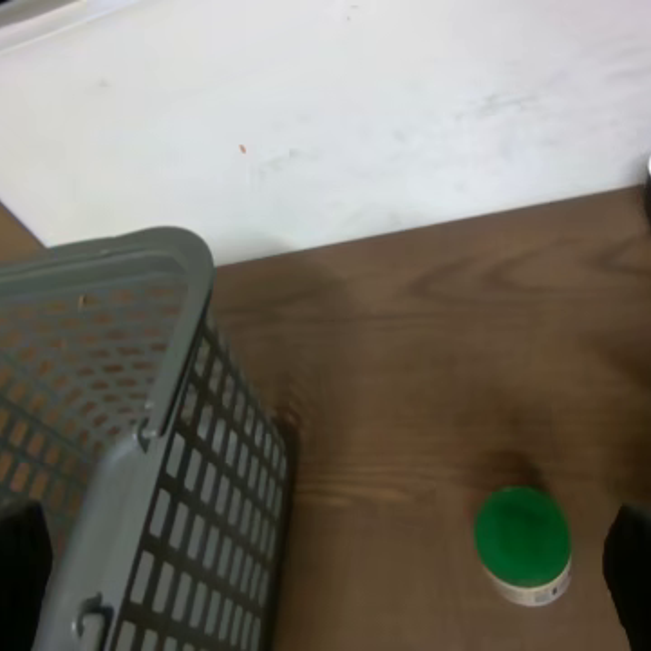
1. How far across, left or right, is the green-lidded jar at (521, 525) from the jaws? In centimetres, please. Leave out the unit. Use signs: + is right.
14.0
2. How far should the end effector advance along its axis to be level with the green-lidded jar at (521, 525)? In centimetres, please. Leave out the unit.
24.0
